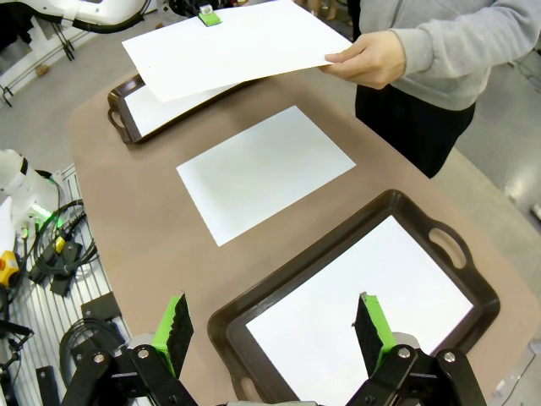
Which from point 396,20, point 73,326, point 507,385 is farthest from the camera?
point 73,326

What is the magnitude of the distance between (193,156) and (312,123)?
0.259m

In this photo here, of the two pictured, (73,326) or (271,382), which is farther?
(73,326)

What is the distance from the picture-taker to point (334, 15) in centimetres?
243.9

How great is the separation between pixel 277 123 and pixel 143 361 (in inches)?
23.63

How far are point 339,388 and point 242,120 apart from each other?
1.810 feet

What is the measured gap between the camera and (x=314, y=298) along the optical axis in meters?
0.443

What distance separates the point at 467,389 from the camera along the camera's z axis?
0.067m

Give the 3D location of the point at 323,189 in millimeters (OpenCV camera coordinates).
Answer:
(93, -37, 543)

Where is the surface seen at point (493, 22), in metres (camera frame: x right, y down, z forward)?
(0.354, -0.299, 0.324)

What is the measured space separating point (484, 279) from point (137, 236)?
615 millimetres

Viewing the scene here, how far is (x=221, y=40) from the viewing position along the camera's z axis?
38.9 centimetres

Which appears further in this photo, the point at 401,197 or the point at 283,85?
the point at 283,85

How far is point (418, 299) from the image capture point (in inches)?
16.47

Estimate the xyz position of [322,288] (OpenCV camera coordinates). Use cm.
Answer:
(7.7, 11.9, 44.8)

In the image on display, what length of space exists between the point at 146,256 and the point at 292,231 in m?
0.266

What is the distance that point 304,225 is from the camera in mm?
512

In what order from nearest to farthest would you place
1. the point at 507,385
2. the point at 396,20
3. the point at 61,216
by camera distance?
the point at 507,385, the point at 396,20, the point at 61,216

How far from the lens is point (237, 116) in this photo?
660 millimetres

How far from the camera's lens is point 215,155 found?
611mm

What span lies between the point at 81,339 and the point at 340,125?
763 mm

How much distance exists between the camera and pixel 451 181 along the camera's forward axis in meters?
1.506

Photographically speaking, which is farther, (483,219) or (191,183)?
(483,219)
